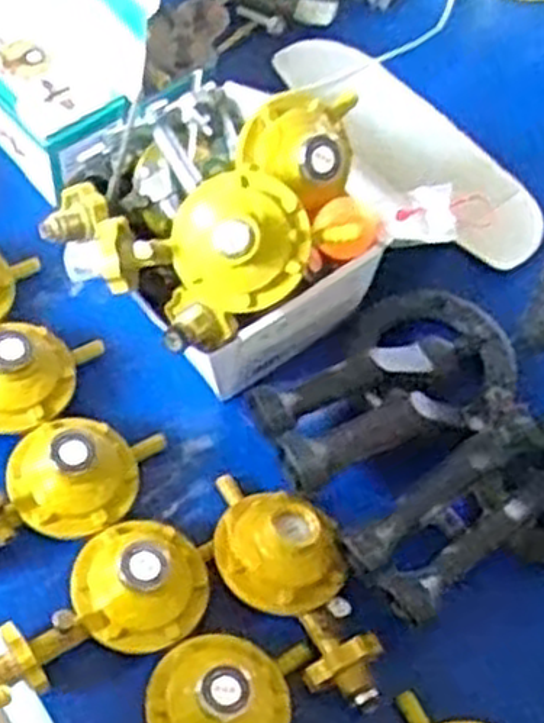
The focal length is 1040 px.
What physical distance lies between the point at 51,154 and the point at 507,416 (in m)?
0.38

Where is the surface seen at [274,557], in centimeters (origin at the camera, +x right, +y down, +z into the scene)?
(0.2, 12.1, 63.8)

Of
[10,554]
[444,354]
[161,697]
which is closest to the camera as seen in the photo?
[161,697]

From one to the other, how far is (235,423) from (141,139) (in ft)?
0.69

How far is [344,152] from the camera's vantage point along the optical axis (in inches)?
27.89

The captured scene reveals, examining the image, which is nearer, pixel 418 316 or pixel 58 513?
pixel 58 513

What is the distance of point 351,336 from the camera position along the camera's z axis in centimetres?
81.2

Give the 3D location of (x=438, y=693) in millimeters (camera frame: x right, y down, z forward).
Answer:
(104, 208, 652)

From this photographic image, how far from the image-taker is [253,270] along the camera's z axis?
635mm

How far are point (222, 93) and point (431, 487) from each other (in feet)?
1.10

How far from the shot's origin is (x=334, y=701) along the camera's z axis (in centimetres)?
65.5

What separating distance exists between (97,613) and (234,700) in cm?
10.1

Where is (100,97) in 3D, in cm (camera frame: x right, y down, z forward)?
(-12.7, -19.5, 77.0)

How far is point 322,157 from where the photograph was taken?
0.69 m

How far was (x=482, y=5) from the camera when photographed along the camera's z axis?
3.297 feet

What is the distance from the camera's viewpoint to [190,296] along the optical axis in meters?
0.66

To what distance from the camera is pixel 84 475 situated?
64.7cm

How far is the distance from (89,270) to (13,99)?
19.2 cm

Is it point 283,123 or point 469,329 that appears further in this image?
point 469,329

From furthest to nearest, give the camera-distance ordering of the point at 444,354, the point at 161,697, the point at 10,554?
the point at 444,354 → the point at 10,554 → the point at 161,697

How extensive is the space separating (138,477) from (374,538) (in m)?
0.16

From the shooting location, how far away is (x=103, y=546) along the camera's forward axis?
0.64 meters
